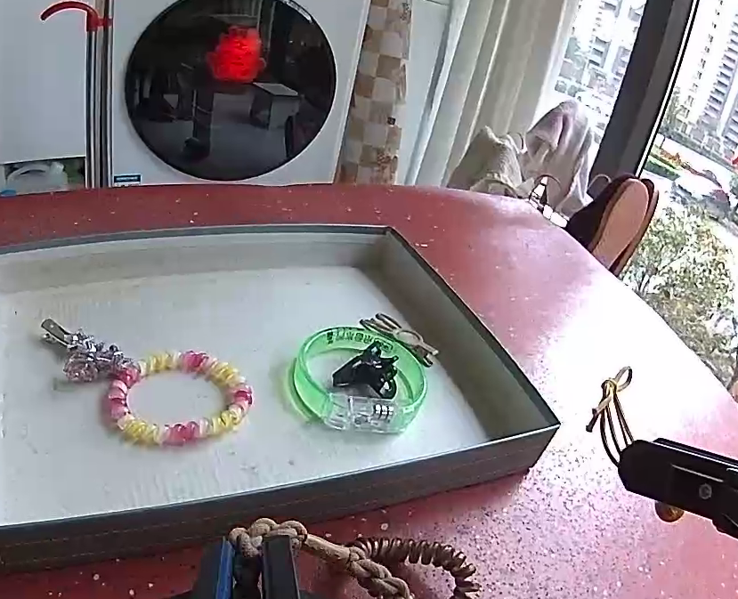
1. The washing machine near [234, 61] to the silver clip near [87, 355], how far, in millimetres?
1079 millimetres
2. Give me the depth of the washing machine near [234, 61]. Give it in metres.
1.161 metres
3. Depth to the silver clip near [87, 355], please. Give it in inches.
10.4 inches
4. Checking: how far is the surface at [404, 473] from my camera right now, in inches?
9.2 inches
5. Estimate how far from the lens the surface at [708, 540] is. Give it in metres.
0.292 metres
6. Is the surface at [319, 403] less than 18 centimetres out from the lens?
No
